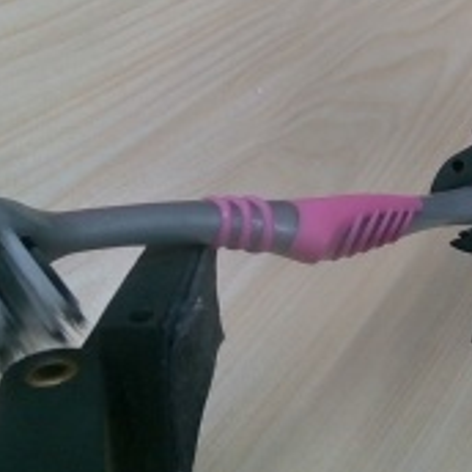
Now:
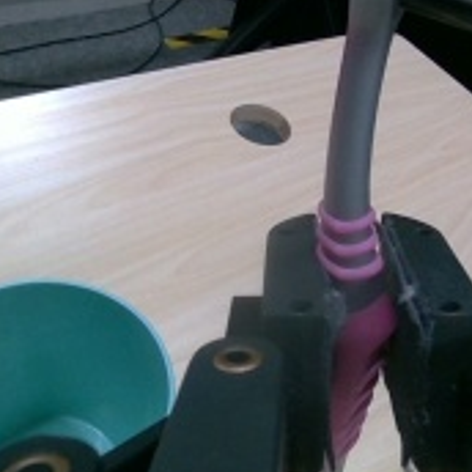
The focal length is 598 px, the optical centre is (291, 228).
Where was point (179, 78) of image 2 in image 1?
out of view
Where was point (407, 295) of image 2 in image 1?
on the gripper
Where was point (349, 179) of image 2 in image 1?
moved
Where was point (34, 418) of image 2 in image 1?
out of view
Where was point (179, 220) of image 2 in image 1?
out of view
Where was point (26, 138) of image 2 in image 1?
out of view
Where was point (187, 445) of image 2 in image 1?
on the gripper
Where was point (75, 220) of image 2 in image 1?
out of view
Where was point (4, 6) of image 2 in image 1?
out of view
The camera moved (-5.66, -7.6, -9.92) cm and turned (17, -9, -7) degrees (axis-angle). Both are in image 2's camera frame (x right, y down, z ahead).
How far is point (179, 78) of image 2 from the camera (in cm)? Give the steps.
In image 1: out of view, so can't triangulate
Estimated depth ≈ 48.0 cm
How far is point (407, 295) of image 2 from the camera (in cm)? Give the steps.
In image 1: it moves with the camera, so can't triangulate
Estimated depth ≈ 8.6 cm
